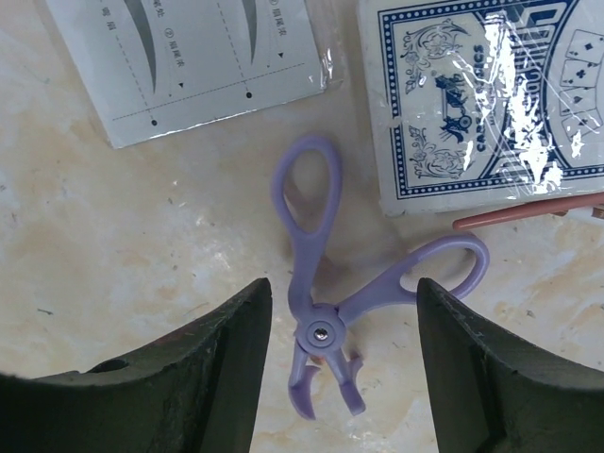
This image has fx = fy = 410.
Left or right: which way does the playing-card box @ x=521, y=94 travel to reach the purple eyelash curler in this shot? left
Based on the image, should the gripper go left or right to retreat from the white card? right
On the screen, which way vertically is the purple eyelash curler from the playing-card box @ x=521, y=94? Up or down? down
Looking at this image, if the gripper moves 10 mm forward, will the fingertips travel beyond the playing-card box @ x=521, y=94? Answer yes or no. no
